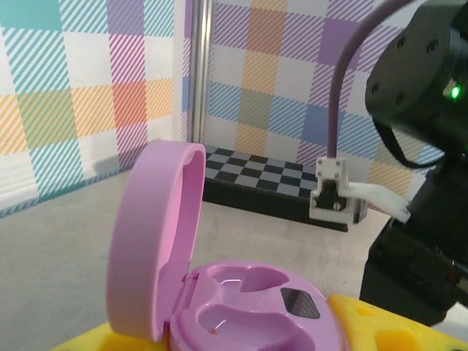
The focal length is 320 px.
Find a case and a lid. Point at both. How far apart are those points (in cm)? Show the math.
Case: pixel (250, 326), depth: about 7.1 cm
Lid: pixel (151, 252), depth: about 5.3 cm
Gap in the image plane: about 2.5 cm
Depth gap = 7.1 - 5.3 = 1.8 cm
Total distance = sqrt(gap in the image plane^2 + depth gap^2) = sqrt(2.5^2 + 1.8^2) = 3.1 cm
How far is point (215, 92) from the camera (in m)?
0.83
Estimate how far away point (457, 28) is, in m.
0.15
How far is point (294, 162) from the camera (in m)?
0.80
